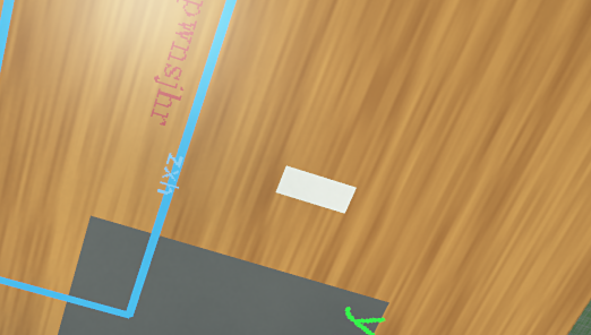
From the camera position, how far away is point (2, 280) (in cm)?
29.9

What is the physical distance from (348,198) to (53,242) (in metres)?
0.113

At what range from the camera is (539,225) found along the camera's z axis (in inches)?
11.70

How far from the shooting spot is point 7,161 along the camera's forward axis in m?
0.277

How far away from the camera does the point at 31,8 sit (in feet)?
0.834

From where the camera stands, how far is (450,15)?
261mm

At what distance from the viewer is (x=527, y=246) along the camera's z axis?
0.987ft

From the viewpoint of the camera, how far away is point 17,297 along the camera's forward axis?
302 mm

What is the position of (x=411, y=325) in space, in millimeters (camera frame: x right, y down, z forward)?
(47, 64, 315)

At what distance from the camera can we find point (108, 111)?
0.271 m

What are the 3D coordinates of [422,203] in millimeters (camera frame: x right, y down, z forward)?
(47, 13, 291)

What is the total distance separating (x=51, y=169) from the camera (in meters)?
0.279

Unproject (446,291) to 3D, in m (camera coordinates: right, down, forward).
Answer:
(0.059, 0.049, 0.308)
